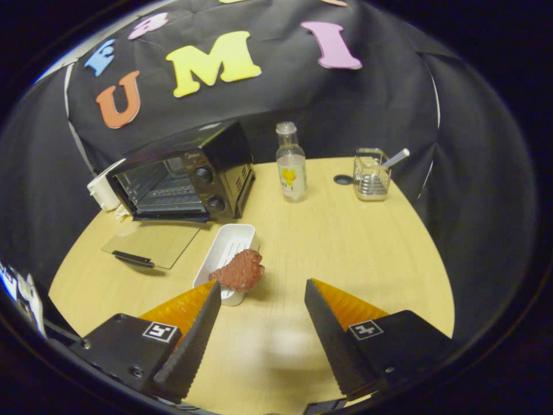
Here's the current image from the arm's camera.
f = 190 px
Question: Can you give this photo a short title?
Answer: Gripper Reaching Over a Tabletop

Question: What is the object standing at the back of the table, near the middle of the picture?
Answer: A clear glass bottle

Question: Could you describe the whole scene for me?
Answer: A two-fingered gripper with black and orange jaws is held over a light wooden table, seen through a fisheye lens. On the table are a black toaster oven with its door open, a white tray with a reddish-brown piece of food, a glass bottle and a clear container with a utensil in it. Behind them hangs a black cloth decorated with colourful letters.

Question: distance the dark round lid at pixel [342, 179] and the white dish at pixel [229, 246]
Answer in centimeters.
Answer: 34.9 cm.

